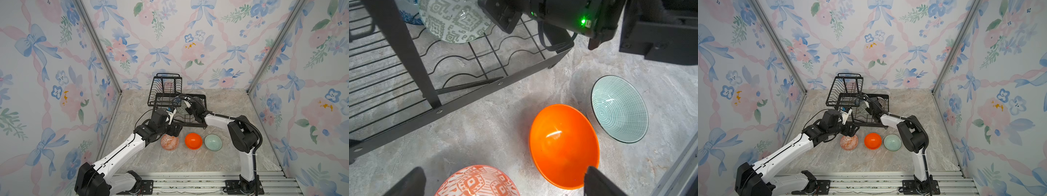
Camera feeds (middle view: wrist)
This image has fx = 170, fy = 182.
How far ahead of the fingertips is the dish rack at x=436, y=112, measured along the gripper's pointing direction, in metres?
~0.121 m

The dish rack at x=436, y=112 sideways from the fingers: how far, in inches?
3.5 in to the left

